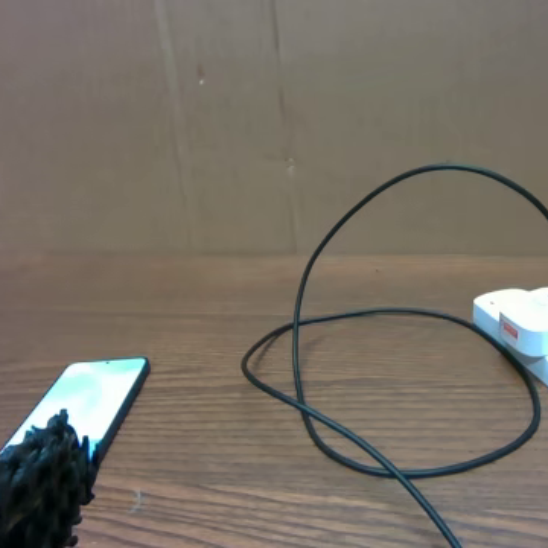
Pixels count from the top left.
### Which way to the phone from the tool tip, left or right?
left

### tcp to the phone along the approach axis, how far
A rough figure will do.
258 mm

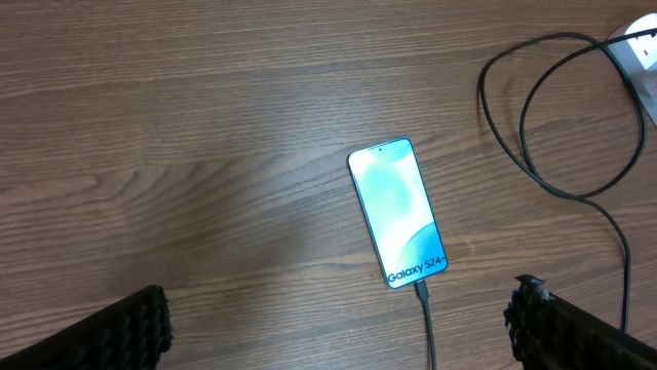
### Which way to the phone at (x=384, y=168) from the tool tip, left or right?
right

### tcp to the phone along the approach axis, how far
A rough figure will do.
269 mm

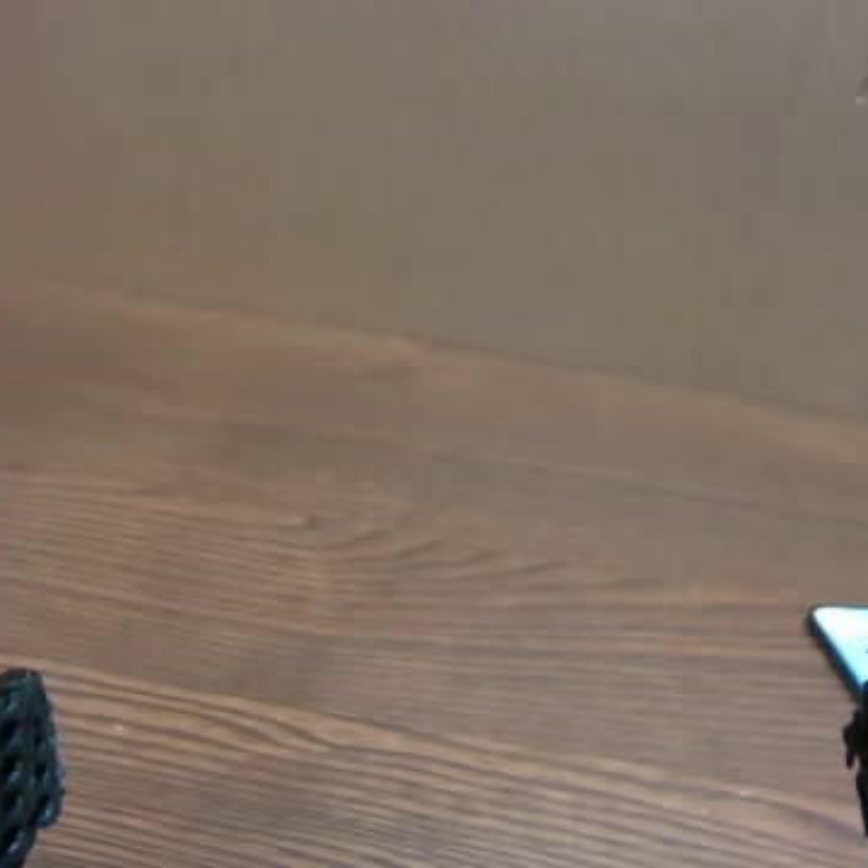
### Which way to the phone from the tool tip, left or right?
right

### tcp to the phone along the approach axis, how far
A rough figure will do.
225 mm

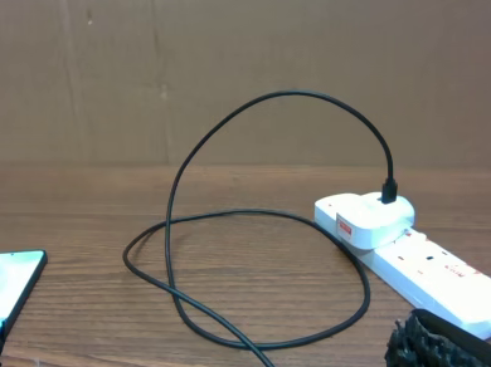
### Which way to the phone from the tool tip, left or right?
left

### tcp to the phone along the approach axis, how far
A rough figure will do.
258 mm

